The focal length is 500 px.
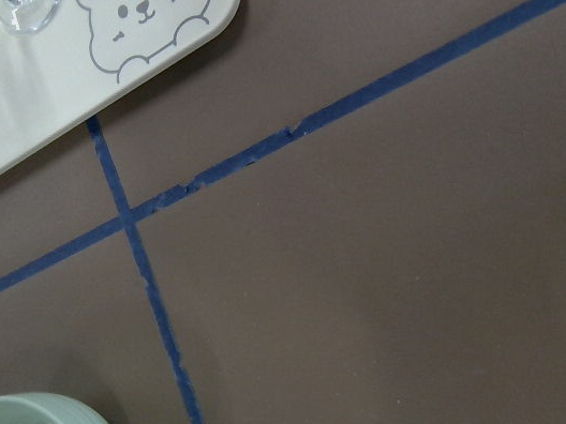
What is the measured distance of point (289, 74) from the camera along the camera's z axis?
298mm

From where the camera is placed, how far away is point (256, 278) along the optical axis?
30.4 cm

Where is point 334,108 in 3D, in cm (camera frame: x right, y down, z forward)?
(3.0, -6.0, 28.7)

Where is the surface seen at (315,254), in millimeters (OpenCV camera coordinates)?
(19, 25, 291)

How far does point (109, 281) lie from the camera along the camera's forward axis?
1.128 feet

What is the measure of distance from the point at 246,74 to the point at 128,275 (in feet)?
0.51

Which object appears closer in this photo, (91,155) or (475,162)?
(475,162)

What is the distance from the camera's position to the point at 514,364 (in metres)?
0.25

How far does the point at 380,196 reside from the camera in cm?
27.8

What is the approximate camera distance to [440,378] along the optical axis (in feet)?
0.87

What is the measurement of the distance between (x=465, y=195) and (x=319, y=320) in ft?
0.35

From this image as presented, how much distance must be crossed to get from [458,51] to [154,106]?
19.3 cm

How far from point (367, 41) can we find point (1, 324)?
0.34m

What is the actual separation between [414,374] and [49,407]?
0.21m

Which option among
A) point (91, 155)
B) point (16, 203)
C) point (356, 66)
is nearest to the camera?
point (356, 66)

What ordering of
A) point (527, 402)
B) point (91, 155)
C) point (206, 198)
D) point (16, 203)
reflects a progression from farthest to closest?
1. point (16, 203)
2. point (91, 155)
3. point (206, 198)
4. point (527, 402)

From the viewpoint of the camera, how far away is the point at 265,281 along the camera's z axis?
30.2 centimetres

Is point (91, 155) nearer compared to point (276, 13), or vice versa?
point (276, 13)

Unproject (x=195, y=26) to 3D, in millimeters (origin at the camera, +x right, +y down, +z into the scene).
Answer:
(-56, -120, 319)

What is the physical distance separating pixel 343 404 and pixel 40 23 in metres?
0.34

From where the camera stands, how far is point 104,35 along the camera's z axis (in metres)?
0.35

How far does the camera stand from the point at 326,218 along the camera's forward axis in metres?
0.29
